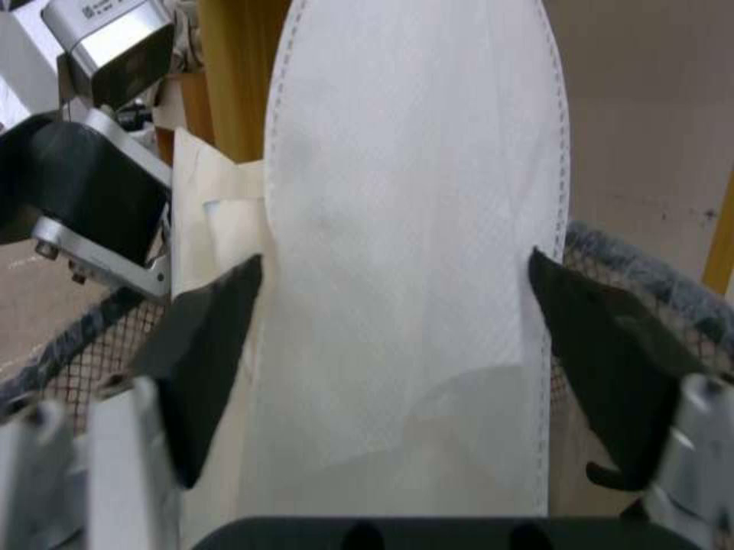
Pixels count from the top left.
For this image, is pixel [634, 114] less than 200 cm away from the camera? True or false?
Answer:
true
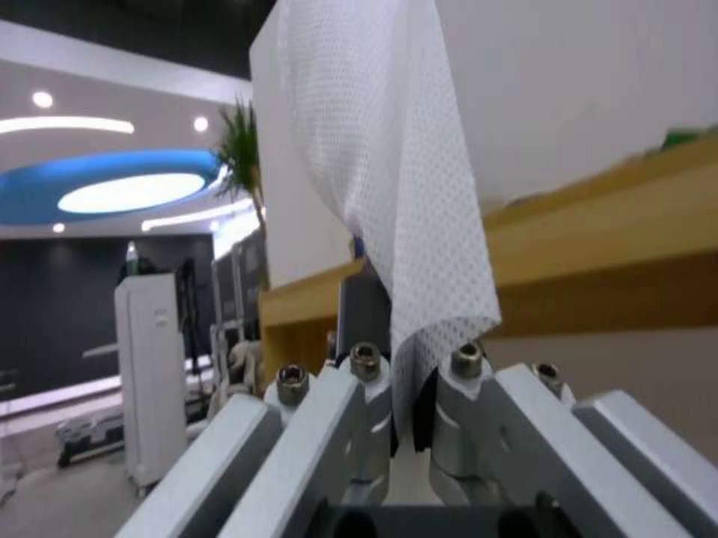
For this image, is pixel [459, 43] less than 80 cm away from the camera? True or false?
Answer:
false
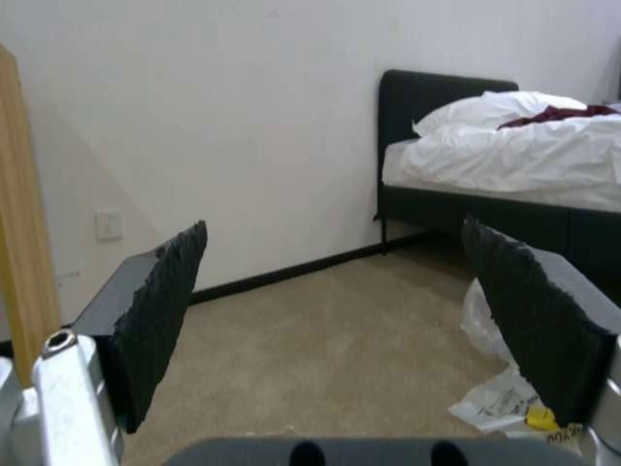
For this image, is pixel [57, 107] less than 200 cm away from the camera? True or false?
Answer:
true
